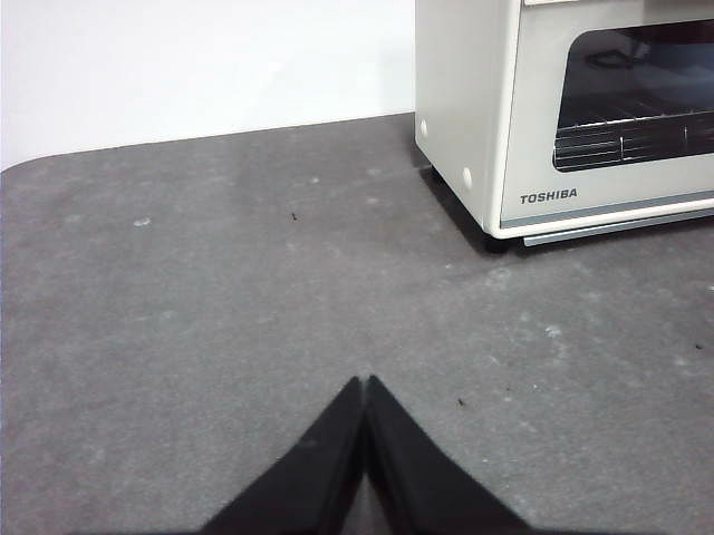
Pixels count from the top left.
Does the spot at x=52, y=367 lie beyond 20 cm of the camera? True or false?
true
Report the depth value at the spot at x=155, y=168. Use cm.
59.9 cm
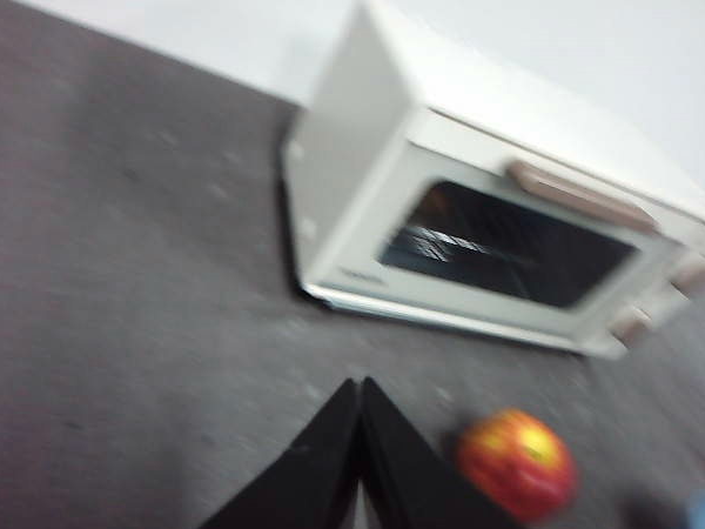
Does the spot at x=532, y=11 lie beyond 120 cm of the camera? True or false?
false
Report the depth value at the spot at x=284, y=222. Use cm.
52.2 cm
